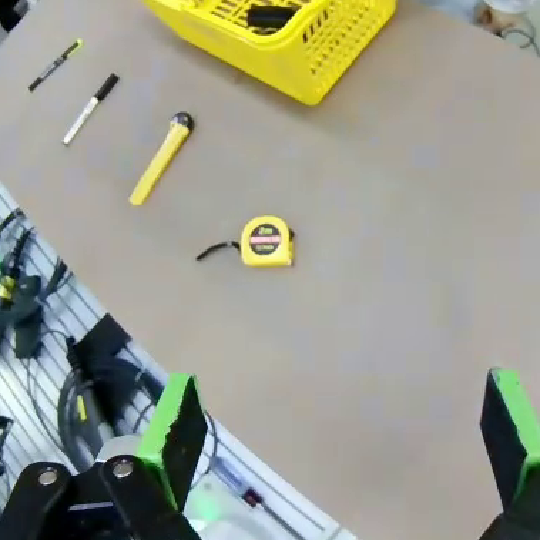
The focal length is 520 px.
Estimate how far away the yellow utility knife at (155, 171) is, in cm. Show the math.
Physical span: about 13.9 cm
Edges: (138, 204), (187, 114)
Span in pixels = sqrt((187 - 138)^2 + (204 - 114)^2) = 102 px
Depth = focal length * physical span / span in pixels = 520 * 13.9 / 102 = 70.9 cm
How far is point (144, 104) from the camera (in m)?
0.725
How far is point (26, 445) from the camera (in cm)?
74.8
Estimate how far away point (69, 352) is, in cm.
74.8
